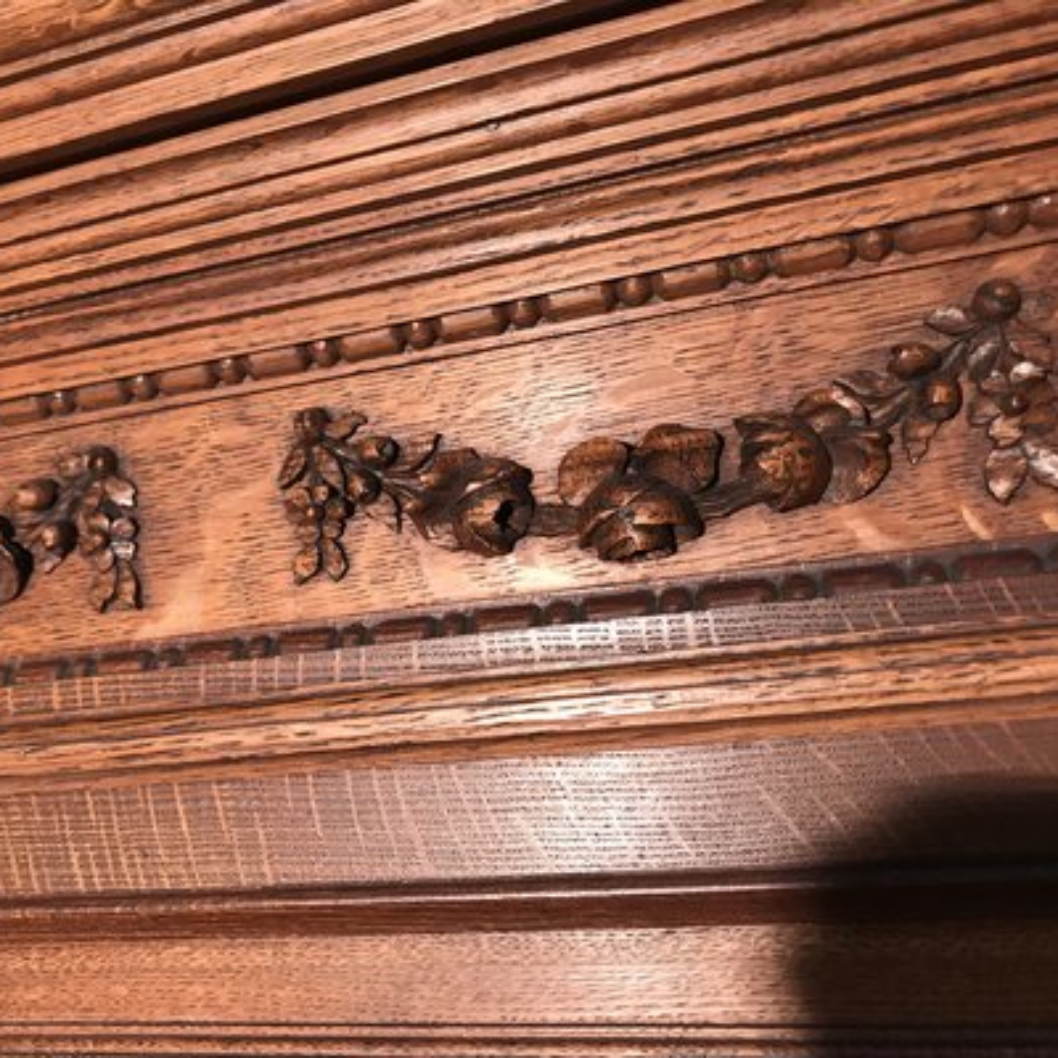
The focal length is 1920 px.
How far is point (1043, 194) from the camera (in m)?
0.717
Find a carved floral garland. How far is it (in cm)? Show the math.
Position in the image: (691, 456)
Edge pixels: (294, 519), (1051, 392)
Apparent size = √((1051 - 294)² + (519 - 392)²) = 768 px
True size ≈ 30.0 cm
Depth = focal length · true size / apparent size = 1920 · 30.0 / 768 = 75.0 cm
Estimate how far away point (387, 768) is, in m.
0.790
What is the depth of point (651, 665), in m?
0.756
